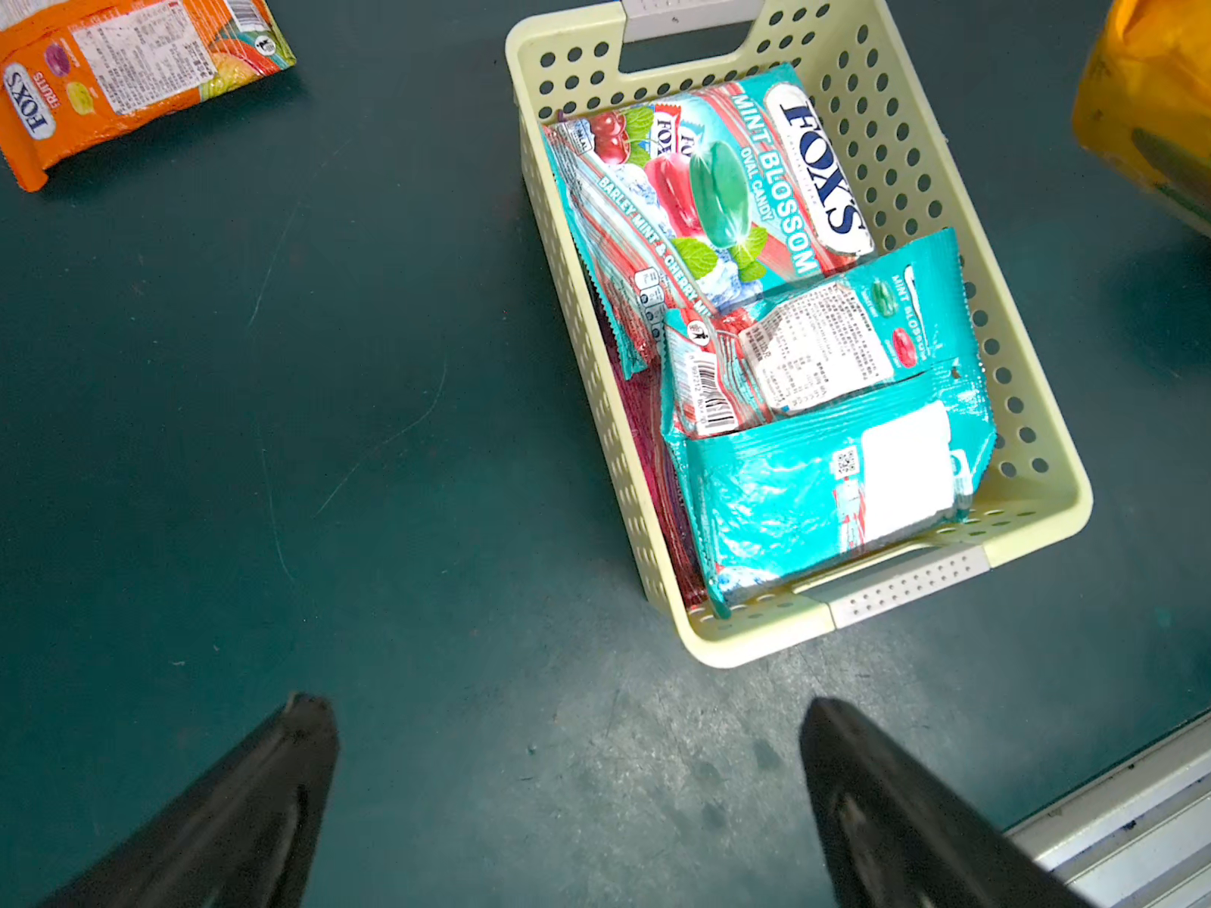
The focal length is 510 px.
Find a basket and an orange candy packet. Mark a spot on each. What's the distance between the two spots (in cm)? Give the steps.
Basket: at (842, 45), depth ≈ 29.5 cm
Orange candy packet: at (79, 70), depth ≈ 27.9 cm
Gap across the image ≈ 42.8 cm
Depth gap = 29.5 − 27.9 = 1.6 cm
Straight-line distance = √(gap across the image² + depth gap²) = √(42.8² + 1.6²) = 42.8 cm
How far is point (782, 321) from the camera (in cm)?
24.1
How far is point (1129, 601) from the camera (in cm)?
31.7
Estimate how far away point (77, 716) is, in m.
0.247
